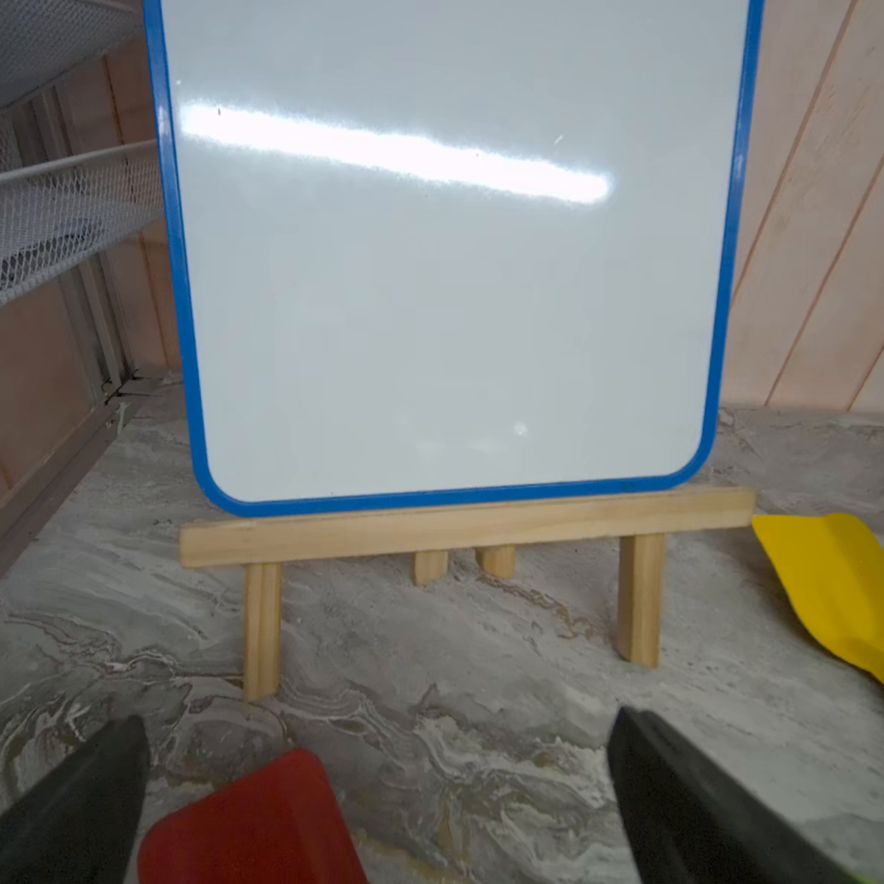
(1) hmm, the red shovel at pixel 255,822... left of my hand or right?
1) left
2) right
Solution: 1
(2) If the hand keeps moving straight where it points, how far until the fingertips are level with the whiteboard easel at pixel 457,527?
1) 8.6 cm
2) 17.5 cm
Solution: 1
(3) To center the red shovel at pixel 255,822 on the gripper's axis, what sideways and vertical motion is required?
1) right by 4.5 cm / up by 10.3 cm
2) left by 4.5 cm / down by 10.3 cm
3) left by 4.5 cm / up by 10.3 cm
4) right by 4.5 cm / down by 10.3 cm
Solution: 2
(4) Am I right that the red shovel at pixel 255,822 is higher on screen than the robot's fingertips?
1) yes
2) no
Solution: 2
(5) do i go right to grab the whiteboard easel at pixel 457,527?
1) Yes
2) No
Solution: 1
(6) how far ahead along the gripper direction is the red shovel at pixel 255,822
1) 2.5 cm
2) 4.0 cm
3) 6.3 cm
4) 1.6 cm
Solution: 2
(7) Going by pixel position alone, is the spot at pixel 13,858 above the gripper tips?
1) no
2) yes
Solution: 1
